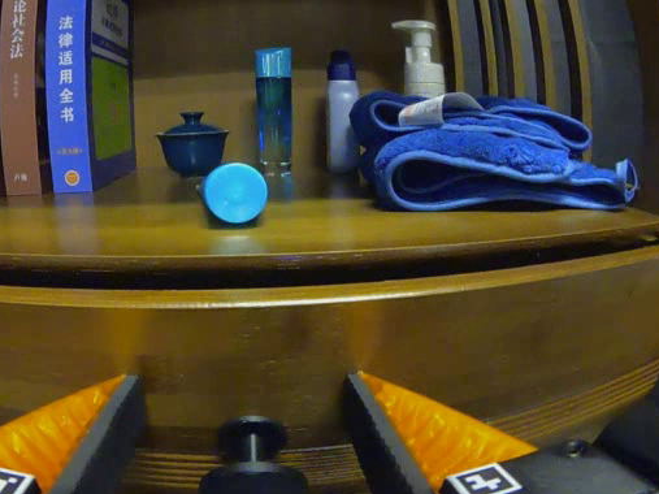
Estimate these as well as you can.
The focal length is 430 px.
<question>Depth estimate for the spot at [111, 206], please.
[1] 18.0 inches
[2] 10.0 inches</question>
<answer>[2] 10.0 inches</answer>
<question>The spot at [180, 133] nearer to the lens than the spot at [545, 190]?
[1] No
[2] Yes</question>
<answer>[1] No</answer>
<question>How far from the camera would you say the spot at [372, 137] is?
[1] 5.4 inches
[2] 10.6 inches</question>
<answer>[2] 10.6 inches</answer>
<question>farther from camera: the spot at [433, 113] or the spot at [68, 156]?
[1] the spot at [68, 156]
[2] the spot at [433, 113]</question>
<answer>[1] the spot at [68, 156]</answer>
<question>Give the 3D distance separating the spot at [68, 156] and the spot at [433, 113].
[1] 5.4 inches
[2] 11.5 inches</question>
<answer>[2] 11.5 inches</answer>
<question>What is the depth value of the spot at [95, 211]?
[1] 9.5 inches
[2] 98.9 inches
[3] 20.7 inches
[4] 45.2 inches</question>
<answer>[1] 9.5 inches</answer>
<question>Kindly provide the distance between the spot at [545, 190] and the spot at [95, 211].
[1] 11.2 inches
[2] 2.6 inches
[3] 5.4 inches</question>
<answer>[1] 11.2 inches</answer>
